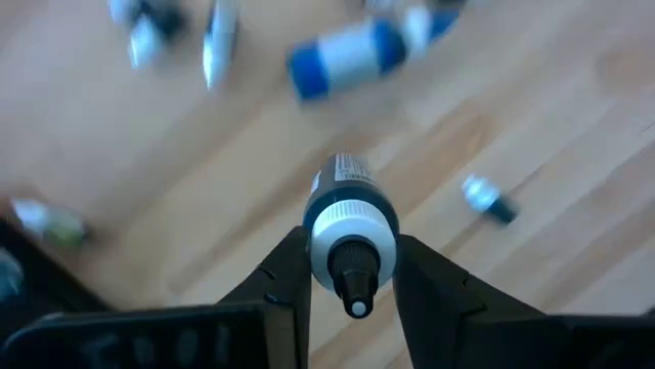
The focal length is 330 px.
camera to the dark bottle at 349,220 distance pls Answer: Looking through the camera, the dark bottle at 349,220 is about 3.7 in away.
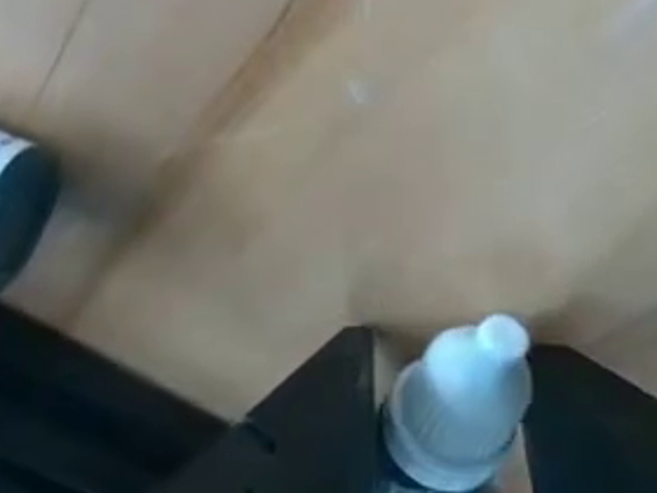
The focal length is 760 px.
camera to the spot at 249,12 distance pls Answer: Looking through the camera, the spot at 249,12 is about 3.1 in away.
